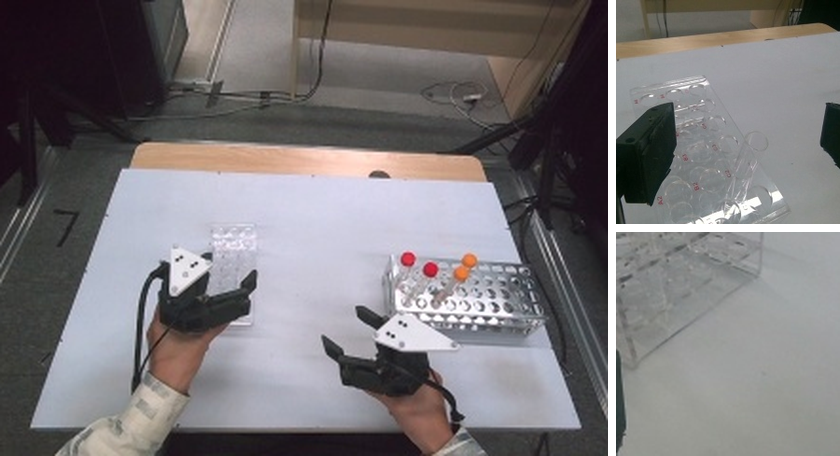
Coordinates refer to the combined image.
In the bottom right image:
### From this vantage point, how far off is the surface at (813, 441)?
210 millimetres

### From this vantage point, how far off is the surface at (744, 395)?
237 millimetres

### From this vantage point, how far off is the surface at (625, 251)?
242 millimetres

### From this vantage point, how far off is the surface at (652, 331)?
261 millimetres

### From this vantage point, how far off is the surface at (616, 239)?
259 millimetres

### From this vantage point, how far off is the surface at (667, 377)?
251 millimetres

